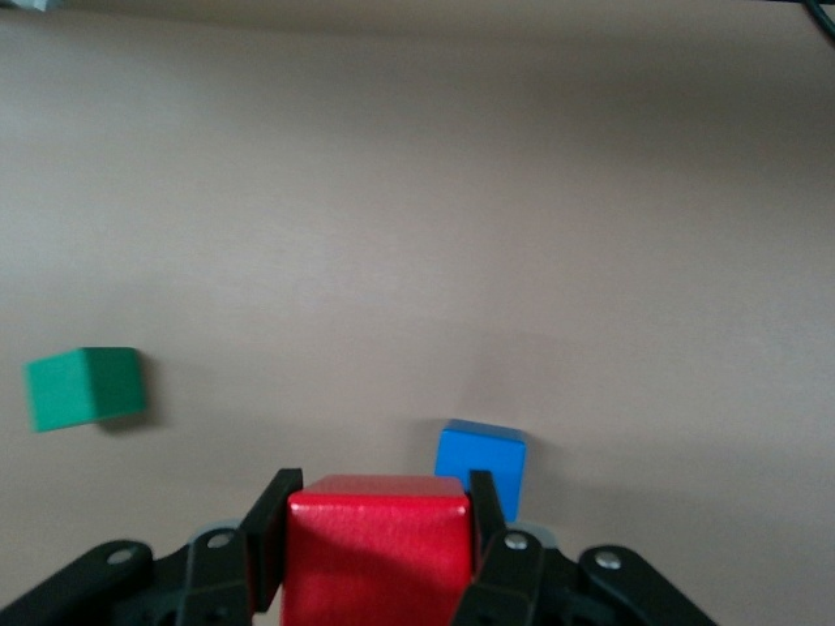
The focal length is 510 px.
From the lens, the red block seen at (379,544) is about 0.137m away.
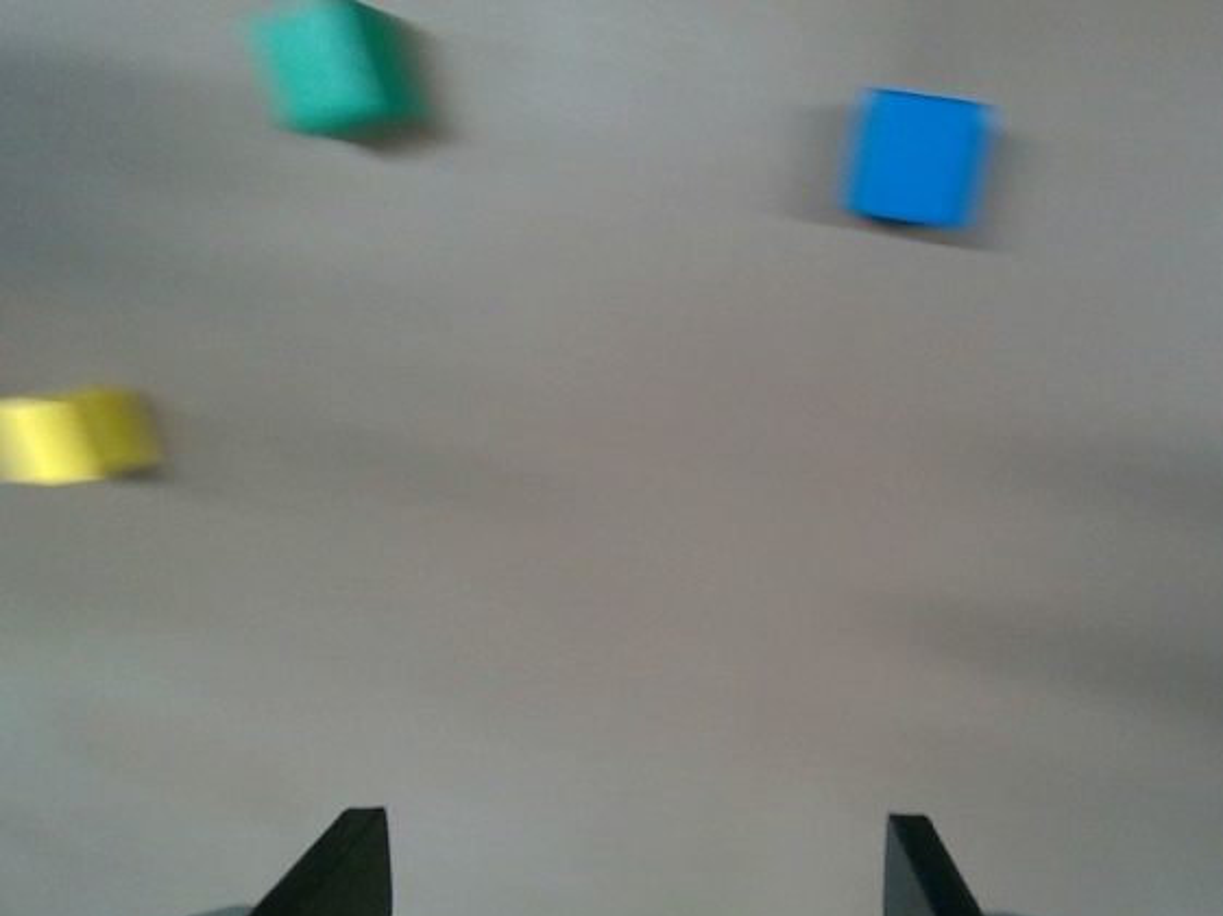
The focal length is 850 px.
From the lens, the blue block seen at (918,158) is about 0.352m away.
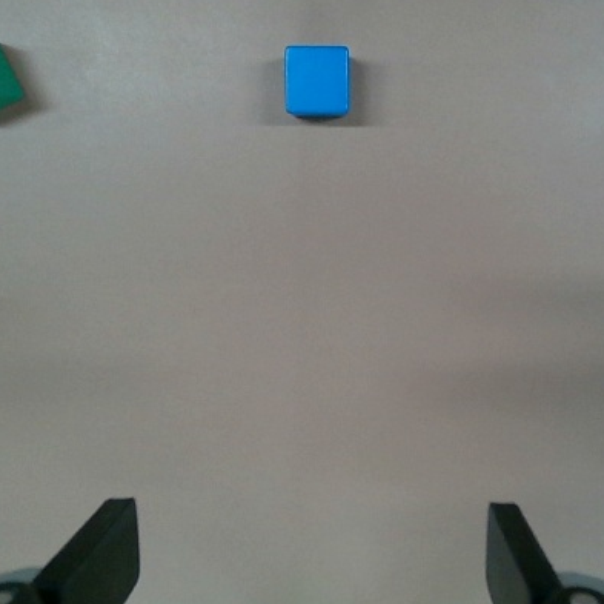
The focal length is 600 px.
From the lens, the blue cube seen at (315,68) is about 0.451m away.
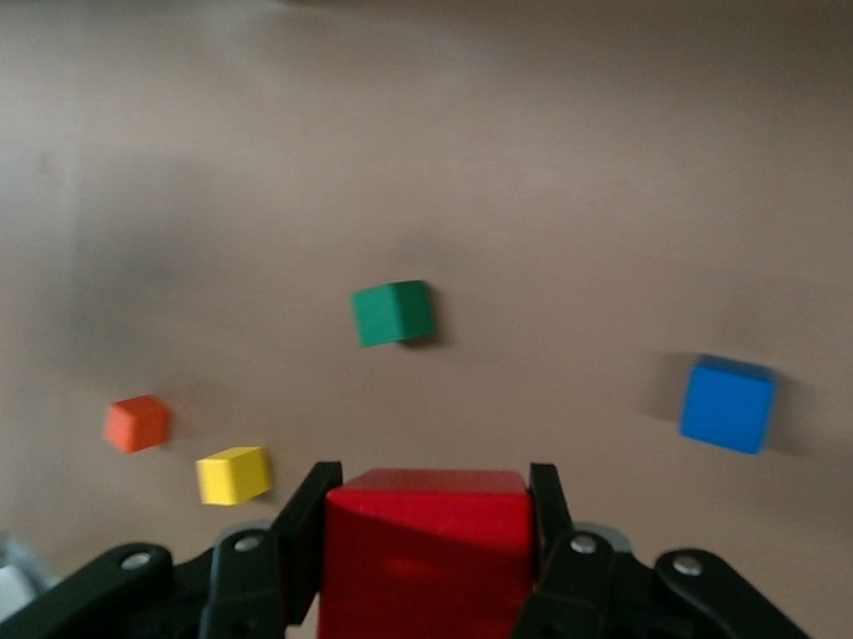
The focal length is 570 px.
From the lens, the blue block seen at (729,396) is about 0.360m away.
